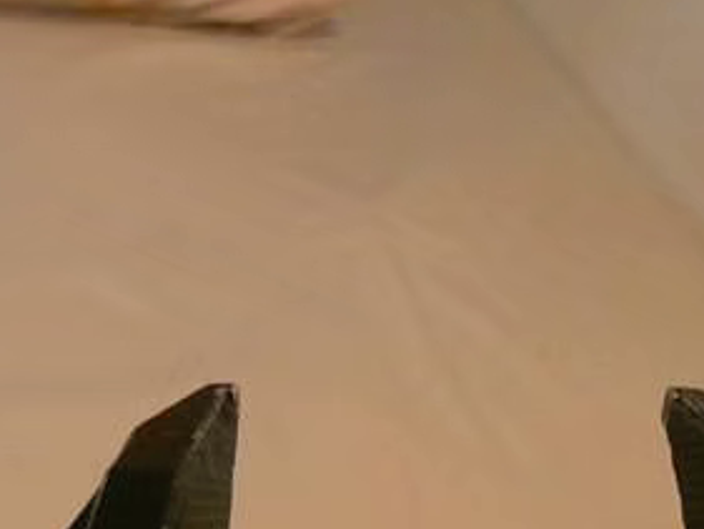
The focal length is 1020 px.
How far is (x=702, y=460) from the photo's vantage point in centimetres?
10.0

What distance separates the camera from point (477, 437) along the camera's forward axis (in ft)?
2.136

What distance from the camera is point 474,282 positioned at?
768 millimetres

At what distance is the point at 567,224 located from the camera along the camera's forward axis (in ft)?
2.791

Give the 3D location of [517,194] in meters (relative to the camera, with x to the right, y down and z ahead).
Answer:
(0.140, -0.059, 0.856)

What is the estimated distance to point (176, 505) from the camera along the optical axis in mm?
85

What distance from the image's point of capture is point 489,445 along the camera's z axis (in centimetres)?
64.9

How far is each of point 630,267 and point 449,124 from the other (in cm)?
19.9

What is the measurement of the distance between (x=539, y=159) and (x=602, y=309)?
0.172 metres

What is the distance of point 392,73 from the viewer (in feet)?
3.044

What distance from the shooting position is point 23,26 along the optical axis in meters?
0.819

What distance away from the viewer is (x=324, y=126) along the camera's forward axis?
2.734 ft

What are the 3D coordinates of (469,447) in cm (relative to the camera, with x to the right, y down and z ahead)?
(7.5, 11.7, 64.1)

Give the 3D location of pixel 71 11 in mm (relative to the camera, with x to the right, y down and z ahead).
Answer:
(-231, -209, 847)
